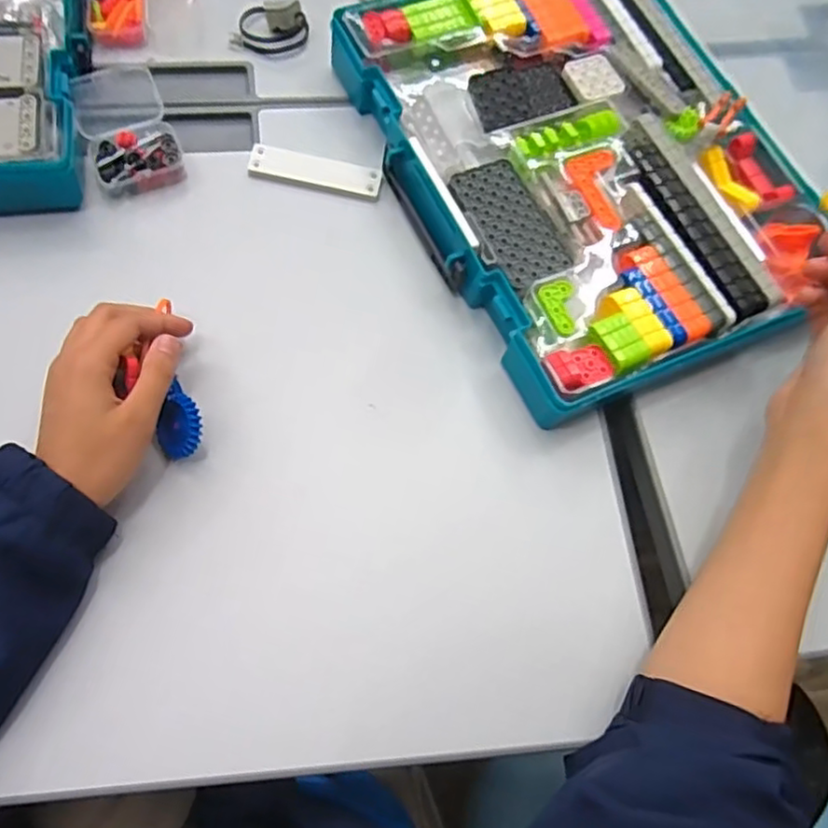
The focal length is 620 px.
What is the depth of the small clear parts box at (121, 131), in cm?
46.4
